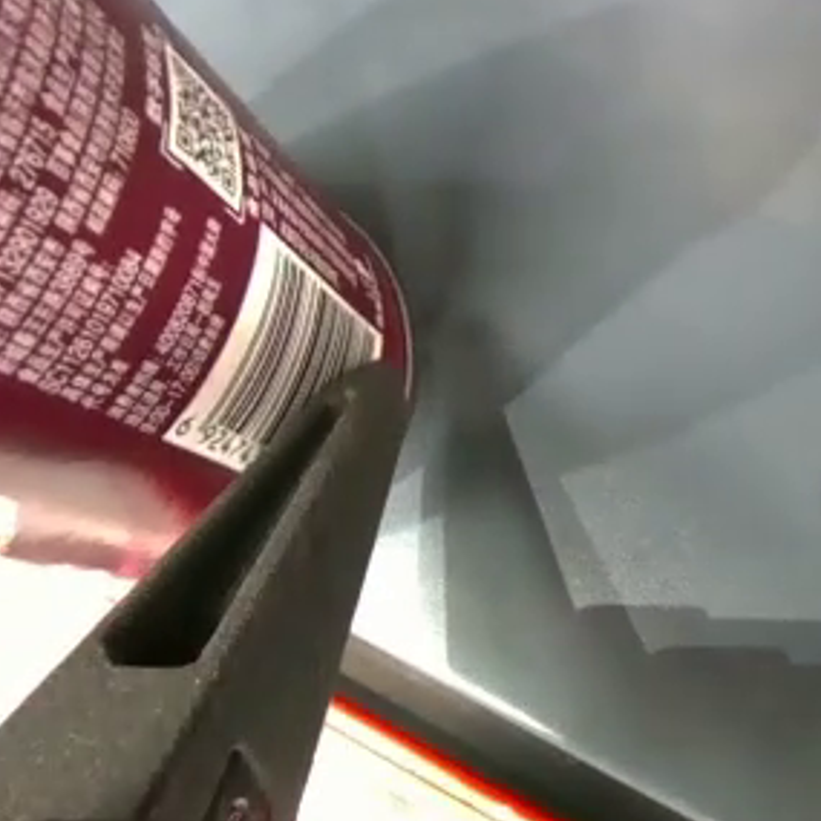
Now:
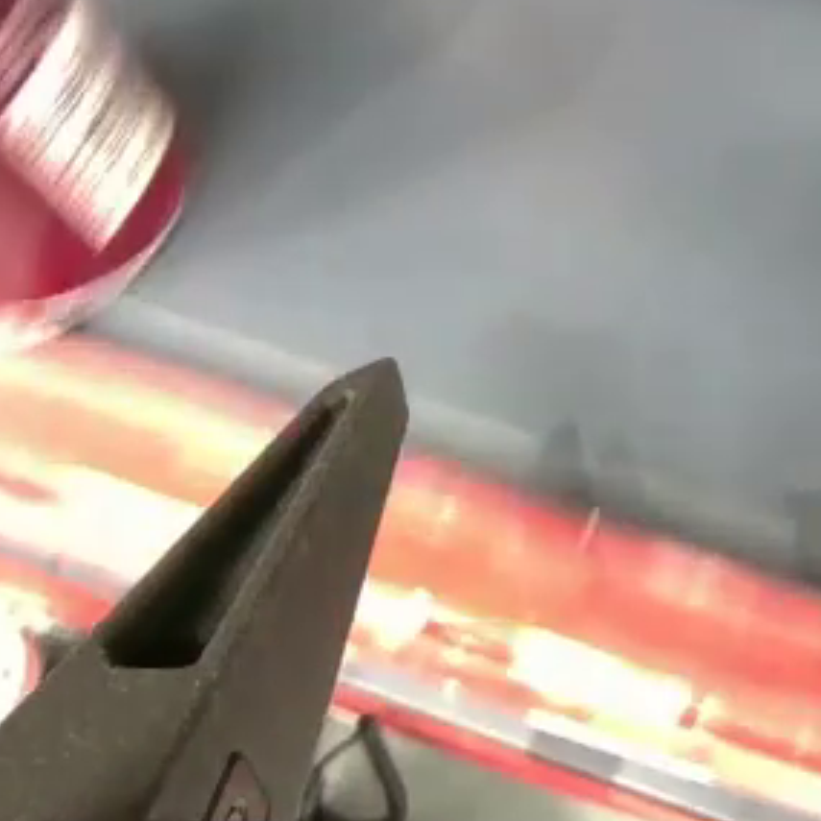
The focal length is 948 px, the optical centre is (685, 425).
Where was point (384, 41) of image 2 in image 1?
[633, 159]
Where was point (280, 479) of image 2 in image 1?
on the gripper
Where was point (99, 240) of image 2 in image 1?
hidden
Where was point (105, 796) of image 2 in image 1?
on the gripper
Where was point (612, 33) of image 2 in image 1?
out of view
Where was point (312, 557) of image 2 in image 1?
on the gripper
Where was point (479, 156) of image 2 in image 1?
[763, 374]
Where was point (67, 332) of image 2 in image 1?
hidden
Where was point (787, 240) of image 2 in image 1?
out of view
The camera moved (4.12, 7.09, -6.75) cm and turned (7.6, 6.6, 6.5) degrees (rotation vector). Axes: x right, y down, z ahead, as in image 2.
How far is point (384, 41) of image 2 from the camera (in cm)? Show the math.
Match in image 1: (633, 159)
Lens distortion: small
Without the rotation = (633, 159) rotated by (-7.6, -6.6, -6.5) degrees = (503, 301)
Parallax in y = 301 − 41 = 260 px
Pixels from centre = 301 − 425 = -124 px
Depth = (focal length × move down − pixels from centre × move ahead) / parallax = (948 × 7.09 − (-124) × (-6.75)) / 260 = (6721.32 − 837) / 260 = 5884.32 / 260 = 22.6 cm
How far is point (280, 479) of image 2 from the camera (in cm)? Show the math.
Match in image 1: it moves with the camera, so can't triangulate
Depth by eye ≈ 9.7 cm
